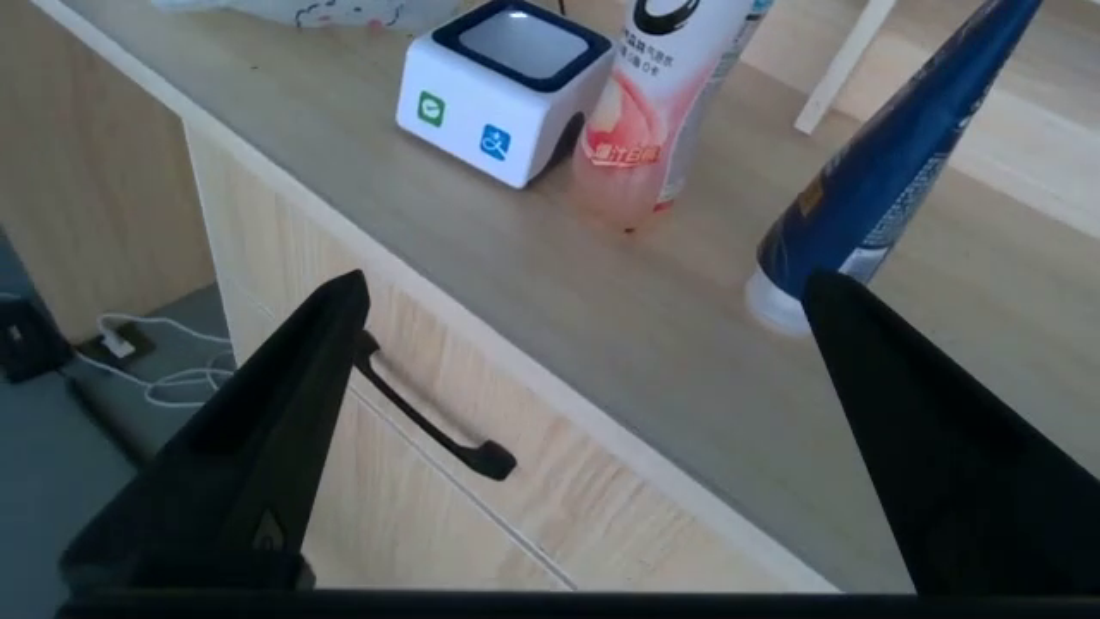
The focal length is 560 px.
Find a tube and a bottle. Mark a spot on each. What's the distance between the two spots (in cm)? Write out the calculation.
Tube: pixel (911, 164), depth ≈ 22.2 cm
Bottle: pixel (662, 95), depth ≈ 26.8 cm
Offset in the image plane ≈ 10.1 cm
Depth offset = 26.8 - 22.2 = 4.6 cm
Distance = √(offset in the image plane² + depth offset²) = √(10.1² + 4.6²) = 11.1 cm
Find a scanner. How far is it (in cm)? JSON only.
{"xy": [497, 86], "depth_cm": 30.2}
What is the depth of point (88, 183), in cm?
114.2
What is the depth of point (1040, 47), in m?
0.482
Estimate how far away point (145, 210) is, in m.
1.260
